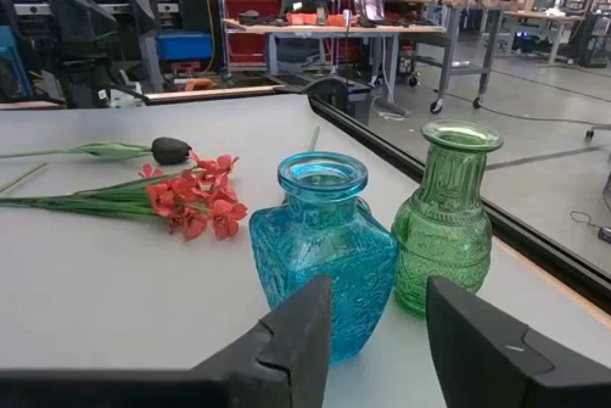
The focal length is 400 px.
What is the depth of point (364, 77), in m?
4.451
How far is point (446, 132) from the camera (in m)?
0.249
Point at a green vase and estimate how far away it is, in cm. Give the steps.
Pixel: (442, 227)
Edge pixels: (397, 214), (489, 224)
Apparent span = √((489 - 397)² + (224 - 214)²) = 93 px
Actual span ≈ 6.2 cm
Distance from the camera = focal length × actual span / apparent span = 400 × 6.2 / 93 = 26.7 cm
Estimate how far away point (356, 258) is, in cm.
19.8
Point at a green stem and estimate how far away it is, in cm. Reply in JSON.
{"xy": [6, 186], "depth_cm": 42.5}
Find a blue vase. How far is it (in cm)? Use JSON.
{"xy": [317, 235], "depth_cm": 19.8}
